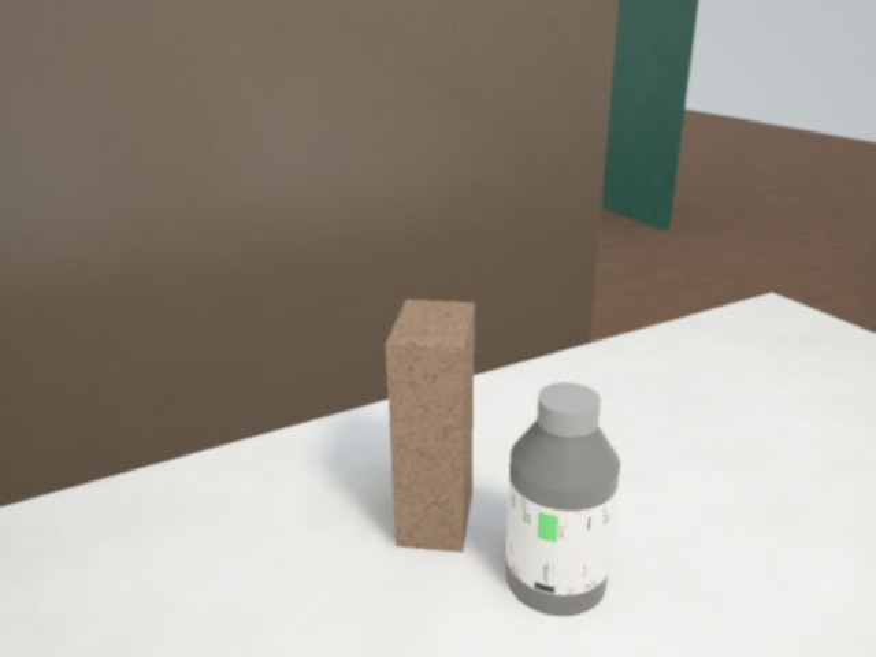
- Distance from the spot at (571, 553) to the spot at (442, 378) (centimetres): 10.7
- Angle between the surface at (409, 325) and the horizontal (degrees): 0
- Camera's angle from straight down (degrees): 65
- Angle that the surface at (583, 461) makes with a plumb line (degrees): 33
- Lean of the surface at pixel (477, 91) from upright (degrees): 0
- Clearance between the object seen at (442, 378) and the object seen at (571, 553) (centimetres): 2.7
